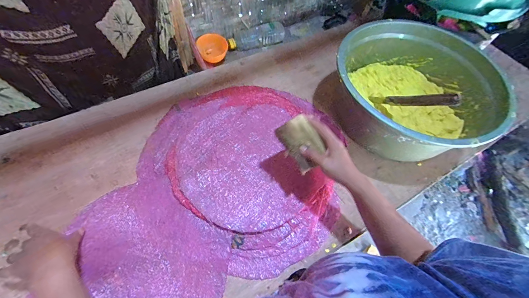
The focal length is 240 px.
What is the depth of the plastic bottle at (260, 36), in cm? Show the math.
Edge pixels: (228, 43), (284, 30)
Actual size ≈ 22.6 cm
Apparent size = √((284 − 228)² + (43 − 30)²) = 57 px
Distance from the camera = focal length × actual size / apparent size = 240 × 22.6 / 57 = 95.2 cm
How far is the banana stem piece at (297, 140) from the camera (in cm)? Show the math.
Edge pixels: (285, 122), (315, 166)
Actual size ≈ 10.7 cm
Apparent size = √((315 − 285)² + (166 − 122)²) = 53 px
Distance from the camera = focal length × actual size / apparent size = 240 × 10.7 / 53 = 48.5 cm
